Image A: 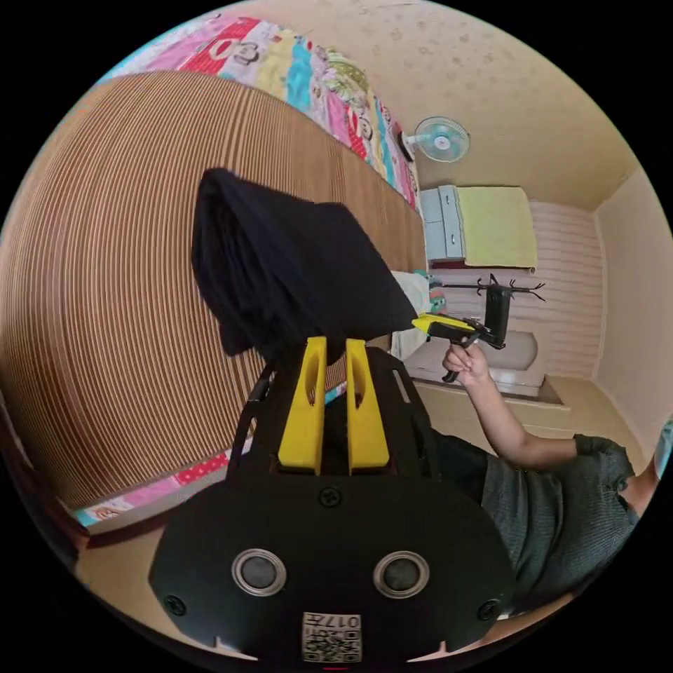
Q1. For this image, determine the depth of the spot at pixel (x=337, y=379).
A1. about 19.0 inches

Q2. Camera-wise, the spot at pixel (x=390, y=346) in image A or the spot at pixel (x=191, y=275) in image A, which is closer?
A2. the spot at pixel (x=191, y=275) in image A

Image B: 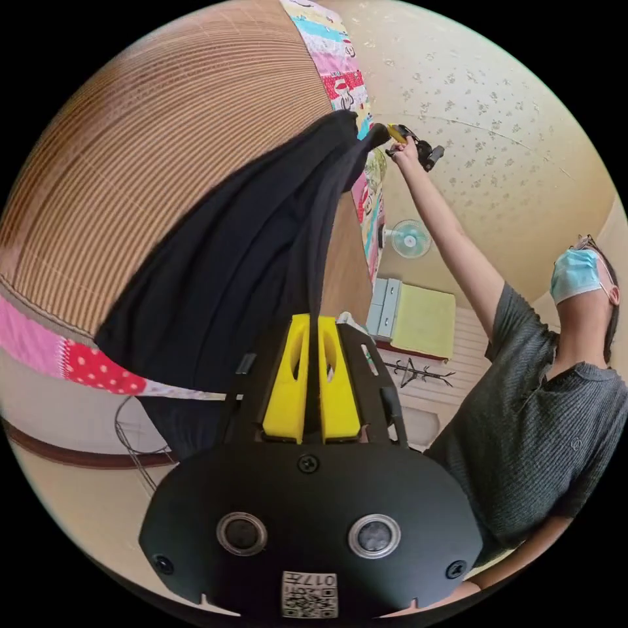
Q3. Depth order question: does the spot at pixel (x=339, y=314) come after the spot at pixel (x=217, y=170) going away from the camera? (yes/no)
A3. yes

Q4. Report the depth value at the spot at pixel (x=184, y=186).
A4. about 5.9 inches

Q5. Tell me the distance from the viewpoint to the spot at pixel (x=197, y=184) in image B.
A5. about 6.4 inches

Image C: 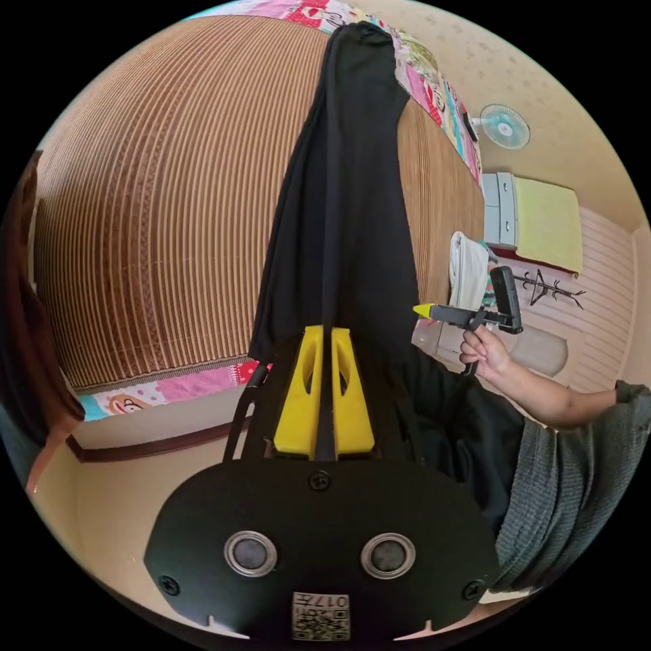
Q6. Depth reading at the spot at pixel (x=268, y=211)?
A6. about 8.3 inches

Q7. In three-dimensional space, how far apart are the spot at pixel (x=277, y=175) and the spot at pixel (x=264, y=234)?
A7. about 3.4 inches

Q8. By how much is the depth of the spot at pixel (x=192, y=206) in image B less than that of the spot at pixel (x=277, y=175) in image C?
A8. 1.2 inches

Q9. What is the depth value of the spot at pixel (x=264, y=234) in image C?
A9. about 8.6 inches

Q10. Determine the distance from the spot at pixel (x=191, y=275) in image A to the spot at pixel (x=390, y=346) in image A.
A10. about 26.6 inches

